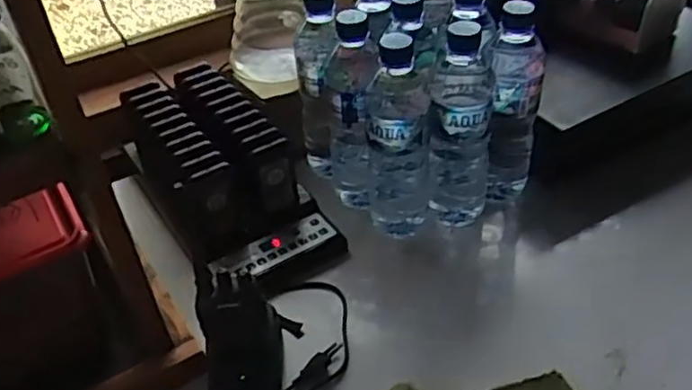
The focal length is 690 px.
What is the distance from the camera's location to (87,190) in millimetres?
512

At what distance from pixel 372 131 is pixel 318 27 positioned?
0.526ft

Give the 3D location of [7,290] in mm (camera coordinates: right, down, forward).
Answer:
(-270, 76, 551)

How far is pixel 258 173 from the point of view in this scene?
72.3 centimetres

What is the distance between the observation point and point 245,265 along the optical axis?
714mm

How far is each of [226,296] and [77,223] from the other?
0.429ft

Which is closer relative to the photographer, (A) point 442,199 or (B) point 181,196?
(B) point 181,196

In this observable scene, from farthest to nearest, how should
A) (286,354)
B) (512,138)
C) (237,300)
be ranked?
(512,138), (286,354), (237,300)

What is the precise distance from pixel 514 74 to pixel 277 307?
359 mm

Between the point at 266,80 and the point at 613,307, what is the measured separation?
18.10 inches

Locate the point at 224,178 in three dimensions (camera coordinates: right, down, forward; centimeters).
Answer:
(-12.3, -1.7, 70.7)

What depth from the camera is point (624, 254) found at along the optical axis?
74.2cm

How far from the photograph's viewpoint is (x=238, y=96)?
79.6 centimetres

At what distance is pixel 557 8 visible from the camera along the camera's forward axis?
2.918 feet

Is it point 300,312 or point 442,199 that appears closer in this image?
point 300,312

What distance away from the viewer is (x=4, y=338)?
56.1 centimetres

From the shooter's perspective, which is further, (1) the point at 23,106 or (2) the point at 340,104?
(2) the point at 340,104

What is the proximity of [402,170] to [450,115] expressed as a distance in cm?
10.4

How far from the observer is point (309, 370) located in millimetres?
627

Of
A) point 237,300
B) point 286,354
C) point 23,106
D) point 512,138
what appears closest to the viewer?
point 23,106

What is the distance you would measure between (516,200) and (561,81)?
0.166 metres

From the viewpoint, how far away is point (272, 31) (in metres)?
0.884

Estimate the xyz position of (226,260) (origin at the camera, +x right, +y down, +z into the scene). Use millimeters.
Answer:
(-122, 67, 710)
